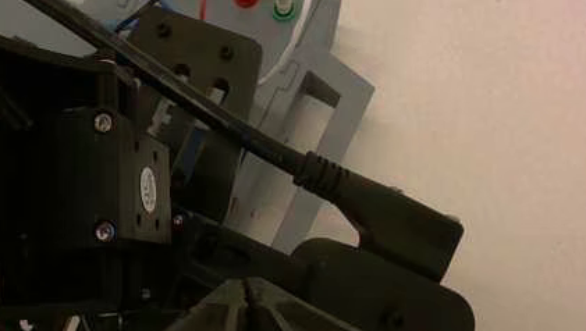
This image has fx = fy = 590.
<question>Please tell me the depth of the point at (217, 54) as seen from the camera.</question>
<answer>The point at (217, 54) is at a depth of 20.3cm.</answer>
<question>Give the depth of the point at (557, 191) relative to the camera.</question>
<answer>The point at (557, 191) is at a depth of 40.2cm.</answer>
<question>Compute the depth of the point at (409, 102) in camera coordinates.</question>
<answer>The camera is separated from the point at (409, 102) by 41.2cm.</answer>
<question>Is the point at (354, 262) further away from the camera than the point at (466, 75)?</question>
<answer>No.</answer>
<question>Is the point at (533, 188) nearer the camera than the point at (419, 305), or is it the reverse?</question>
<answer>In this photo, of the point at (533, 188) and the point at (419, 305), the one closer to the camera is the point at (419, 305).</answer>
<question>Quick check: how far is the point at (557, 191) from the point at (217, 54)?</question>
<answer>Measured point to point, the point at (557, 191) and the point at (217, 54) are 28.2cm apart.</answer>
